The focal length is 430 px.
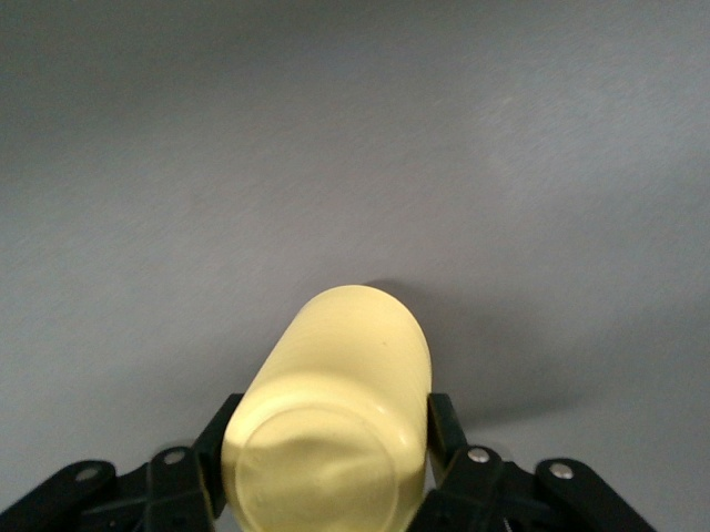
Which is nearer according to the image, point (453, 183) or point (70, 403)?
point (453, 183)

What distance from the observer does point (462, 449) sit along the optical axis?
0.382 ft

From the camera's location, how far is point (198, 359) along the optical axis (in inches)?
8.68

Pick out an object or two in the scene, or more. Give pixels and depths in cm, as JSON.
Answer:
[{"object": "yellow cup", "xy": [333, 410], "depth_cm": 10.9}]

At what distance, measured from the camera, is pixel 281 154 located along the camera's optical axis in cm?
20.7

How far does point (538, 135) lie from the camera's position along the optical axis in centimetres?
19.4

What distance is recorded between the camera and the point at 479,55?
193 mm

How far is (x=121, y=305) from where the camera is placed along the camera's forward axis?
222mm

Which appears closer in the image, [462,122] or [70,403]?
[462,122]

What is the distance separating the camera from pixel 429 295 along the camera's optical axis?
0.672ft

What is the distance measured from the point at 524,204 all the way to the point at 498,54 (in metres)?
0.069

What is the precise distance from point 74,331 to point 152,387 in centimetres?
5.1

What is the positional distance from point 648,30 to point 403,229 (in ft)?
0.448

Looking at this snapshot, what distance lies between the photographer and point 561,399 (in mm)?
203

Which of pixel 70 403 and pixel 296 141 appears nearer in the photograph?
pixel 296 141

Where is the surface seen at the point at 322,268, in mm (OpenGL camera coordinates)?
(-17, -1, -209)

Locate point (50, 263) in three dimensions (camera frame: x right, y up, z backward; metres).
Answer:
(-0.162, 0.002, -0.225)

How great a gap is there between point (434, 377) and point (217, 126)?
0.529ft
